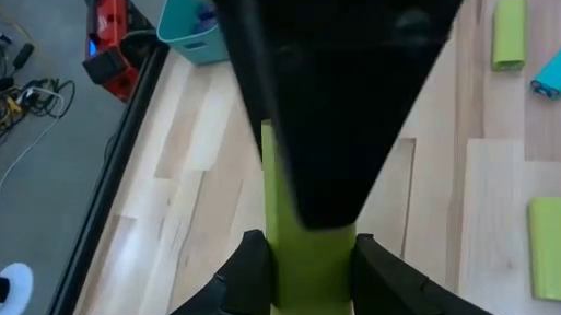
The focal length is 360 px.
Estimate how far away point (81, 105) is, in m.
2.040
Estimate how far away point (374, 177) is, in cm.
6.6
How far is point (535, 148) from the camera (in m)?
0.296
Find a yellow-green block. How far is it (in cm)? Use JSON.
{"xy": [552, 221], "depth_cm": 26.0}
